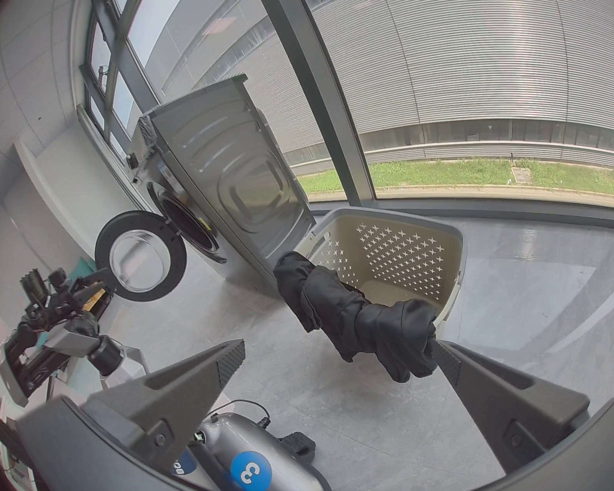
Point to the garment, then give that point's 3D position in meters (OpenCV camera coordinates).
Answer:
(356, 318), at (0.084, 0.130, 0.336)

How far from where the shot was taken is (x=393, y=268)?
23.33 inches

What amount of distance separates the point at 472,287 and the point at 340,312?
20.71 inches

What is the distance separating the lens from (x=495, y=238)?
1.927 feet

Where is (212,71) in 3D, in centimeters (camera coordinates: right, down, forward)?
(-56.4, -96.2, 86.7)

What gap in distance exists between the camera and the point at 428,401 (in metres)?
0.39

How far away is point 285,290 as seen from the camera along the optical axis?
453 millimetres

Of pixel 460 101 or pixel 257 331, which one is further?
pixel 257 331

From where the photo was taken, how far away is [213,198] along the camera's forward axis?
572mm

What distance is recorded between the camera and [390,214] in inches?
17.74

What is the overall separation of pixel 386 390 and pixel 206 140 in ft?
2.91

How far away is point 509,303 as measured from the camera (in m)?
0.43

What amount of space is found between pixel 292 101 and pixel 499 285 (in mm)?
1115

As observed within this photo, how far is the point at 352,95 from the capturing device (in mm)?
675

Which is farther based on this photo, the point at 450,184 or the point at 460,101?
the point at 450,184

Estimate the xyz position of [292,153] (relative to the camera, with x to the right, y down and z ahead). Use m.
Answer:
(-0.086, -0.505, 1.052)

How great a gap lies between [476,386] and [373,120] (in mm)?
894

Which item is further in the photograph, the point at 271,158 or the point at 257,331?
the point at 257,331
